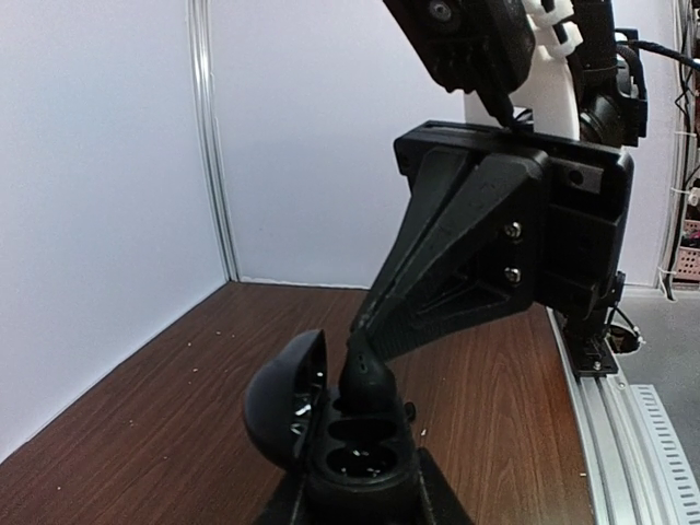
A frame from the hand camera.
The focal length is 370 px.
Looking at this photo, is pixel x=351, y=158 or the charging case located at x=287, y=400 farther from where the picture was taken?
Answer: Pixel x=351, y=158
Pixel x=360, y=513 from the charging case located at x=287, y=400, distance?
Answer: 3.3 centimetres
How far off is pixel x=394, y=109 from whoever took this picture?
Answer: 66.1 centimetres
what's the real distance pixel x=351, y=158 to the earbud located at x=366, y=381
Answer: 68.3 centimetres
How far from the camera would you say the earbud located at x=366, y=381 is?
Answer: 9.3 centimetres
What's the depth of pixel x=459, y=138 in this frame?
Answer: 13.5 centimetres
